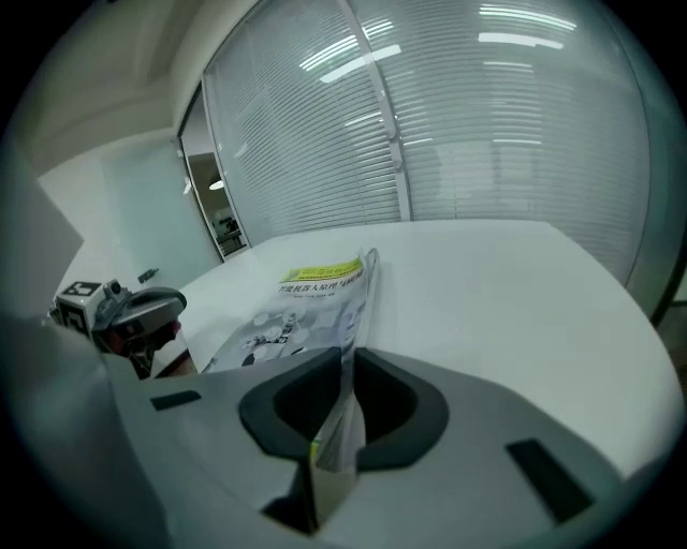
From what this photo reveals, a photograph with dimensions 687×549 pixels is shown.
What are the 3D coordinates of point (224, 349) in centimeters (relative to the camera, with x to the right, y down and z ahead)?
(-14.8, 9.5, 15.6)

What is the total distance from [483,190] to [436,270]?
0.386 meters

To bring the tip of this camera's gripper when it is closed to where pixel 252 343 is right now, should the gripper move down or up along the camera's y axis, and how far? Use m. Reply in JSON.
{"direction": "down", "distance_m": 0.029}

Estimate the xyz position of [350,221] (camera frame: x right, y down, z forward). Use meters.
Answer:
(0.011, -0.202, 0.641)

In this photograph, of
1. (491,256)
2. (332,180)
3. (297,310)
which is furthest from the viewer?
(332,180)

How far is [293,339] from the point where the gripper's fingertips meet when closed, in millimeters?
71

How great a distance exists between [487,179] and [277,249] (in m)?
0.740

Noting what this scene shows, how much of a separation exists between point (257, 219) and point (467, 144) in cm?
107.2

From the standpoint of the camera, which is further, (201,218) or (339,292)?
(201,218)

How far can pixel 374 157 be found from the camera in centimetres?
47.3

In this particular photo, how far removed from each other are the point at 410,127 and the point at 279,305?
22.87 inches

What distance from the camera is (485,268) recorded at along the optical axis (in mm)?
204

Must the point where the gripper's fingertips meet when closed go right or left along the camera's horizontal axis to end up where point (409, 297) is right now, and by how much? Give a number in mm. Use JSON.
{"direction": "right", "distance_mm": 86}

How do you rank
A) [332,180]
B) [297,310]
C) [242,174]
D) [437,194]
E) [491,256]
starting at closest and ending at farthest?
[297,310] → [491,256] → [437,194] → [332,180] → [242,174]

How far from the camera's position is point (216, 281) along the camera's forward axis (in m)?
0.431

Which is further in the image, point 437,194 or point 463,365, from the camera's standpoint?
point 437,194

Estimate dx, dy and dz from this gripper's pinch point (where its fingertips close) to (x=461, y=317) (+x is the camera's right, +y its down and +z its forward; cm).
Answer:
(12.6, -0.3, 4.0)

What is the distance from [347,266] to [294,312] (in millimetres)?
117

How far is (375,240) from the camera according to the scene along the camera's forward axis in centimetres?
40.4

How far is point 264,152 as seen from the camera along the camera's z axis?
2.106ft

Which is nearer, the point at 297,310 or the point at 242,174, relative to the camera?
the point at 297,310

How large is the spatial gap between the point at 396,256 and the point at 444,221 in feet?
0.881

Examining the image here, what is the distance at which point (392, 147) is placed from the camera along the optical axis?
0.423m

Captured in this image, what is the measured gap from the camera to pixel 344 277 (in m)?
0.241

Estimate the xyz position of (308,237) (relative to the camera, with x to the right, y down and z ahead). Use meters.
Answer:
(-0.151, -0.129, 0.605)

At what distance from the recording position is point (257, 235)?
3.197 feet

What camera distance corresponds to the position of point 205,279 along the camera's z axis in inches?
19.35
